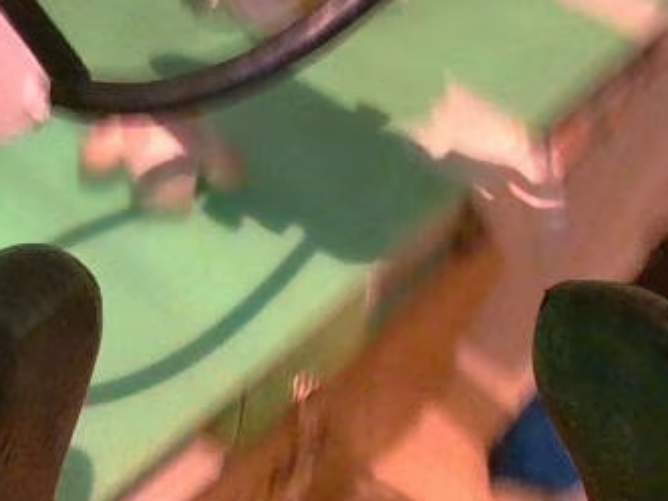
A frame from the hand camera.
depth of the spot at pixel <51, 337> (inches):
3
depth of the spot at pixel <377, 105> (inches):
11
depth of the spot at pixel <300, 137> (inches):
11
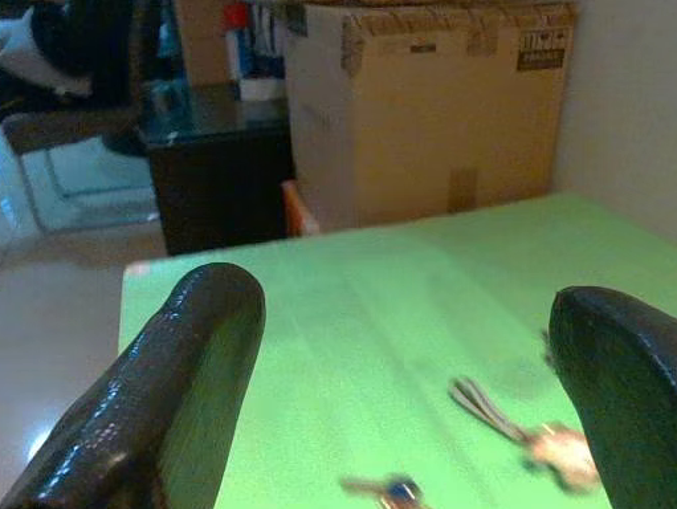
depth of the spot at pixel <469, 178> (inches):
29
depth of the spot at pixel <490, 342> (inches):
18
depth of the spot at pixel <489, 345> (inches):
18
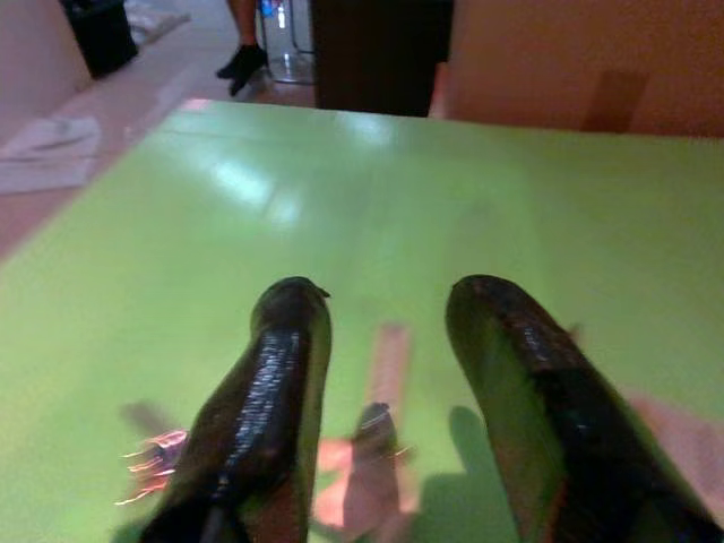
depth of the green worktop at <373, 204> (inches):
13
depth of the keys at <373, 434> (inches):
8
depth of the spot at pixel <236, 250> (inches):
11
